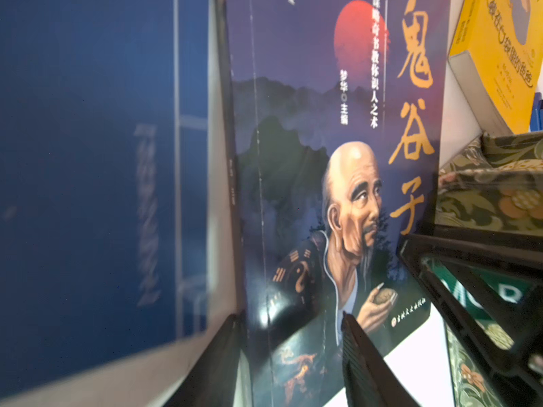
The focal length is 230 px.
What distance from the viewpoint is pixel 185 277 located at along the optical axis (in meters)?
0.087

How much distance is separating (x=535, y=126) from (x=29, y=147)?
0.503 meters

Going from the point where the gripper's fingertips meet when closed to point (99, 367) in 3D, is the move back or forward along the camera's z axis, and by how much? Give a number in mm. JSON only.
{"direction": "back", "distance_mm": 18}

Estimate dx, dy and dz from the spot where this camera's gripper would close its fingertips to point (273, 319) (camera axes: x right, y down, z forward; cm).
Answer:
(-0.7, -0.2, 0.4)

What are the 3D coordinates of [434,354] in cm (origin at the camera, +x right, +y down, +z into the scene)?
(15.5, 13.4, 20.5)

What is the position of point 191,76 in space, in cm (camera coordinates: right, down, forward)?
(-2.7, -4.1, 8.0)

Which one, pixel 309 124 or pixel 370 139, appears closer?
pixel 309 124

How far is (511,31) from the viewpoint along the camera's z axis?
19.4 cm

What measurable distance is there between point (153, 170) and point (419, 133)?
15.7cm

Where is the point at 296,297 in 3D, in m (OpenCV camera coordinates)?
(0.012, 0.040, 0.105)

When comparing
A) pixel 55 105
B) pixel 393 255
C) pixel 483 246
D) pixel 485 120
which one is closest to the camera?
pixel 55 105

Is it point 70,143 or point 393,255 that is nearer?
point 70,143

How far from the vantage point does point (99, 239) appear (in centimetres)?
7.3

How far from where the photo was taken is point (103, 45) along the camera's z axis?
68 mm

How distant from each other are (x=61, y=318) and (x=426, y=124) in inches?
7.95

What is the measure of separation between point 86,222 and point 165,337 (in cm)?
4.5

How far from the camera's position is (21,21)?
0.060 metres

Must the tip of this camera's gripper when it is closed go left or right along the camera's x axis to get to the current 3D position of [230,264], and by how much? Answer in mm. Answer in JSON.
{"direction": "left", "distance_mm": 24}

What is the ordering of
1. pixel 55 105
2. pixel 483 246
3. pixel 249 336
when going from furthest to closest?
pixel 483 246, pixel 249 336, pixel 55 105

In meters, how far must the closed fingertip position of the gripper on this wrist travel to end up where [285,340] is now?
0.011

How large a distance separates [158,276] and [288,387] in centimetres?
7.7

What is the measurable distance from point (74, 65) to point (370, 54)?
11.9 centimetres

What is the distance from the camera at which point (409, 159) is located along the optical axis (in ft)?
0.466

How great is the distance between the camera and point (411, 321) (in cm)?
17.0

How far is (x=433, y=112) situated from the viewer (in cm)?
15.2

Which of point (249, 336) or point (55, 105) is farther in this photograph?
point (249, 336)

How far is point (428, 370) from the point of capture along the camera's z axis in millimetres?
201
